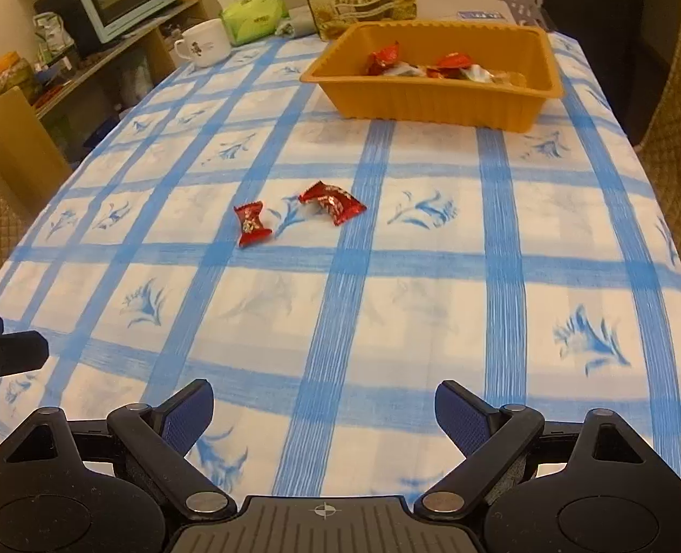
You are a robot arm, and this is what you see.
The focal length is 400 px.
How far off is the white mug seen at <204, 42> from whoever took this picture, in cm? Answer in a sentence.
The white mug seen at <204, 42> has a depth from the camera of 65.3 centimetres.
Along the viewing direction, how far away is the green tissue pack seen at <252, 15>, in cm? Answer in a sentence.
In camera coordinates, the green tissue pack seen at <252, 15> has a depth of 71.0 centimetres.
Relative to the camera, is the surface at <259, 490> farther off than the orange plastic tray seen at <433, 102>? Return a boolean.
False
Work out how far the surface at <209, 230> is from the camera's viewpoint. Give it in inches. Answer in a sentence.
The camera is separated from the surface at <209, 230> by 14.6 inches.
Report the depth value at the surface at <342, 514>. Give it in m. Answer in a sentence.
Relative to the camera, the surface at <342, 514> sits at a depth of 0.054 metres.
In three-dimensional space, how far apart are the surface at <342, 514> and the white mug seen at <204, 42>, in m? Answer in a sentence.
The straight-line distance between the surface at <342, 514> and the white mug seen at <204, 42> is 0.816 metres.
